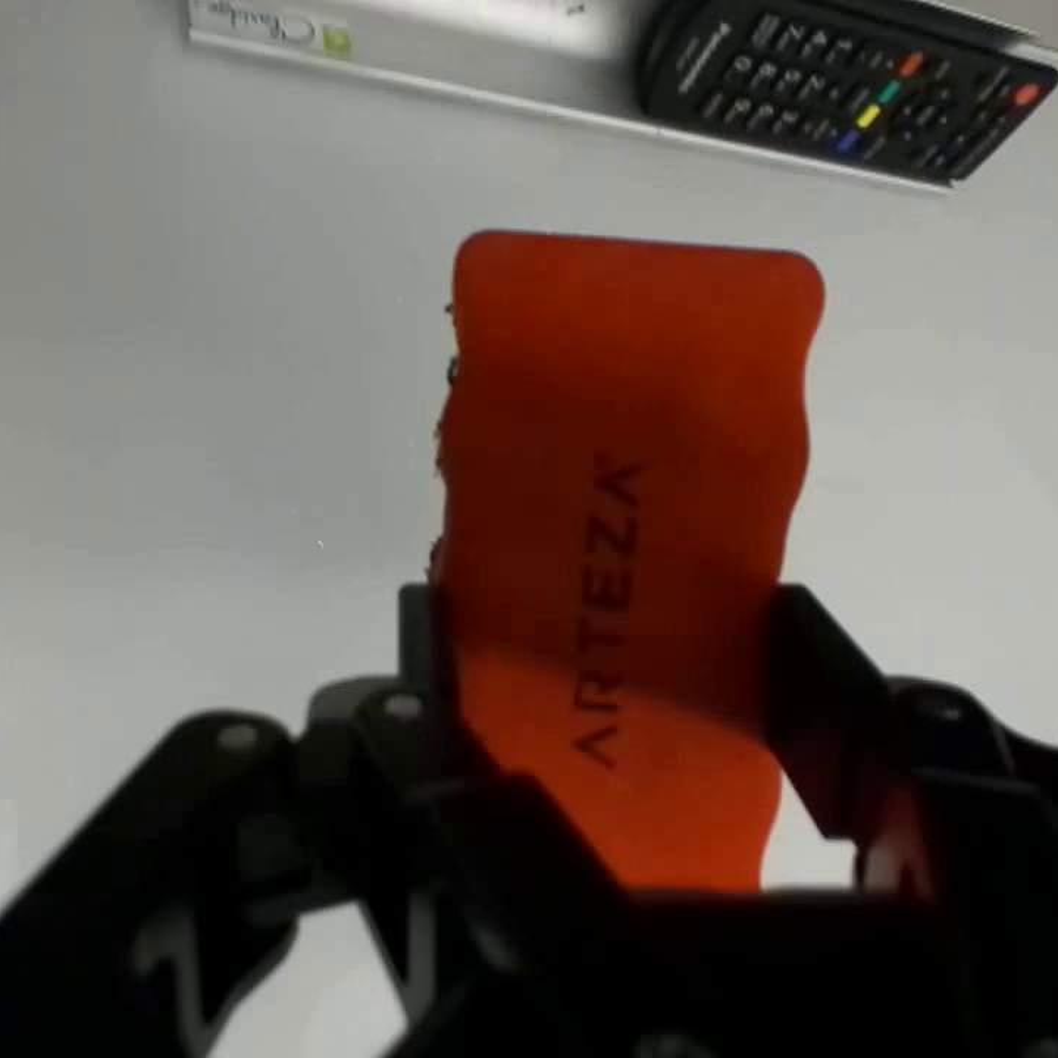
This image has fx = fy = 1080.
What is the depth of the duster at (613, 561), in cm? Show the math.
True span: about 4.7 cm
Edge pixels: (443, 548), (777, 574)
Apparent span = sqrt((777 - 443)^2 + (574 - 548)^2) = 335 px
Distance = focal length * true span / apparent span = 1080 * 4.7 / 335 = 15.2 cm
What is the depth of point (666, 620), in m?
0.153
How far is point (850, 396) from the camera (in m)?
0.436
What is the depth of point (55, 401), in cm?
30.7
